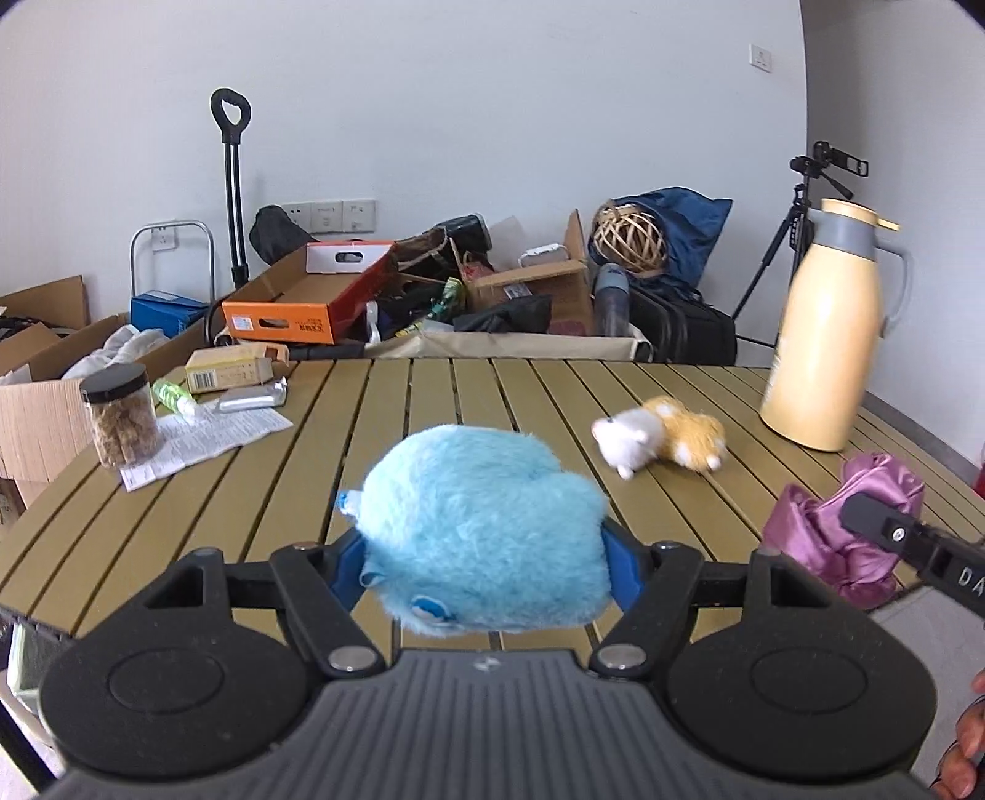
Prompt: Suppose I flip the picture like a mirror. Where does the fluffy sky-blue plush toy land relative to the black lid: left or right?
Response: left

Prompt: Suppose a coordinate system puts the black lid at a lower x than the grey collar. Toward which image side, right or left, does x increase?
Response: right

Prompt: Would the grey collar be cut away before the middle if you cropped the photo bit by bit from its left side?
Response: no

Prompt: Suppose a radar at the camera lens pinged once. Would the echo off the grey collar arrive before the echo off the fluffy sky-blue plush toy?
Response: no

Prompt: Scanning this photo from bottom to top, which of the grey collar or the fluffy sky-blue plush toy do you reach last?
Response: the grey collar

